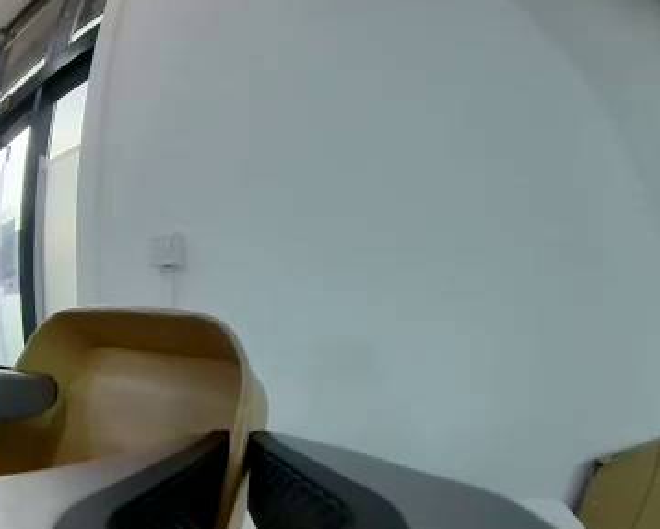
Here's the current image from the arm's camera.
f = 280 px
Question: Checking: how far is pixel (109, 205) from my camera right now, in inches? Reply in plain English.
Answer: Seen from the camera, pixel (109, 205) lies at a depth of 24.9 in.

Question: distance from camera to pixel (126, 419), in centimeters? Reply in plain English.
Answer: In this image, the depth of pixel (126, 419) is roughly 11.3 cm.

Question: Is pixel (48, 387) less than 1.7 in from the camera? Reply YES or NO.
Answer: NO

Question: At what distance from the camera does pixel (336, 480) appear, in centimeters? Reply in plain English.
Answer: The z-distance from the camera to pixel (336, 480) is 6.8 cm.

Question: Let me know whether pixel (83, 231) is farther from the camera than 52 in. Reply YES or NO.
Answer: NO

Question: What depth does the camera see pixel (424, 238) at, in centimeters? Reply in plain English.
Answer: Pixel (424, 238) lies at roughly 57.1 cm from the camera.

